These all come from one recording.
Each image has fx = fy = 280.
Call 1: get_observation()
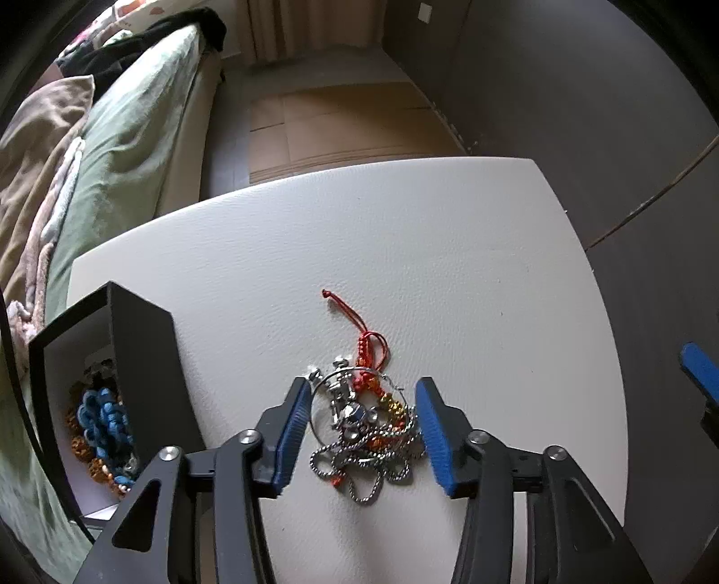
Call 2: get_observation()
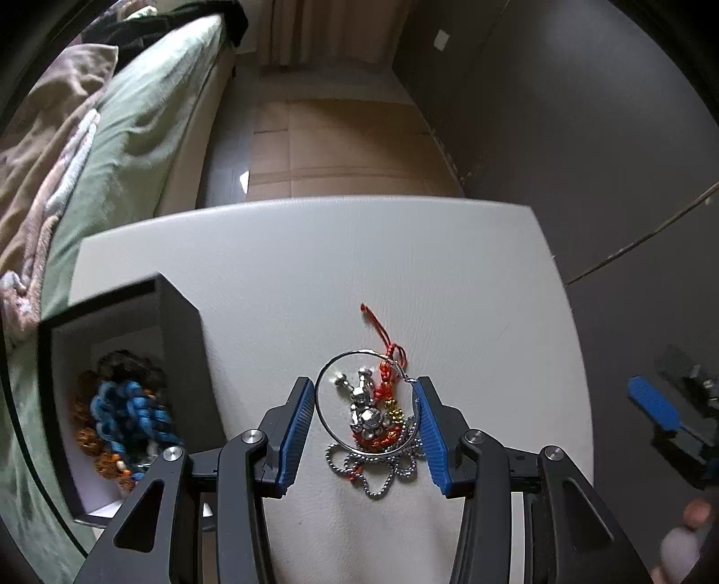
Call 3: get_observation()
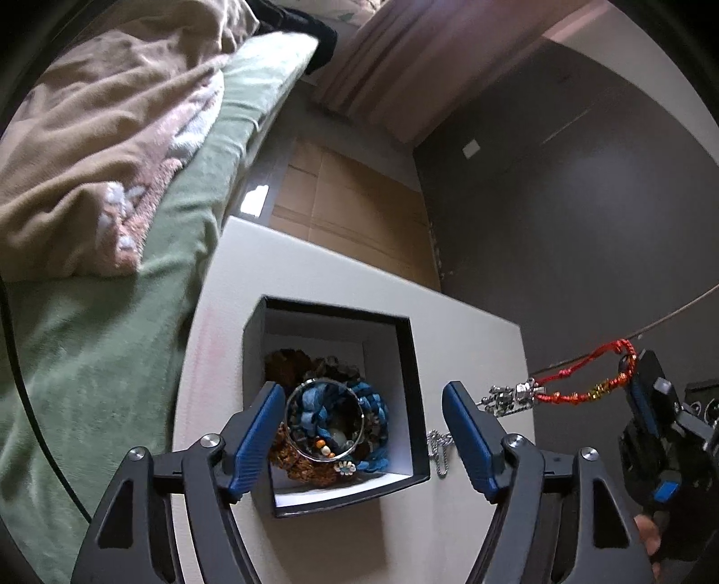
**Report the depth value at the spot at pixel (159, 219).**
approximately 0.173m

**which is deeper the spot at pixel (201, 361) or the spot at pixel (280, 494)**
the spot at pixel (201, 361)

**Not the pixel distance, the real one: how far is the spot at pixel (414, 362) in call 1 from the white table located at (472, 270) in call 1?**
approximately 0.066m

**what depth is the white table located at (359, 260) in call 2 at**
approximately 0.181m

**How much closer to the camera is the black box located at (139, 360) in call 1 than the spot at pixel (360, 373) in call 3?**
0.124m

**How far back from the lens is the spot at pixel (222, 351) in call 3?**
approximately 0.166m

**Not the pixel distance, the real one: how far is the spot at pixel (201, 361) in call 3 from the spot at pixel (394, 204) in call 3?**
approximately 1.117m

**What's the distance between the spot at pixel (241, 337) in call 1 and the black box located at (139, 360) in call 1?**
approximately 0.058m

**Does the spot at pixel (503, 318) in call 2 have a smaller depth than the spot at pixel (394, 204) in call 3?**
yep

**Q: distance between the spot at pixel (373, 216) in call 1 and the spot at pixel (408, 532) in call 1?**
approximately 0.187m

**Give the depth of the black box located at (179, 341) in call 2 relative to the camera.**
approximately 0.108m

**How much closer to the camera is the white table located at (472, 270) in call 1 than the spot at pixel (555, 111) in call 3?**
0.491m

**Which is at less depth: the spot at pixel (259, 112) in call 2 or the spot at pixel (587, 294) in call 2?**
the spot at pixel (587, 294) in call 2

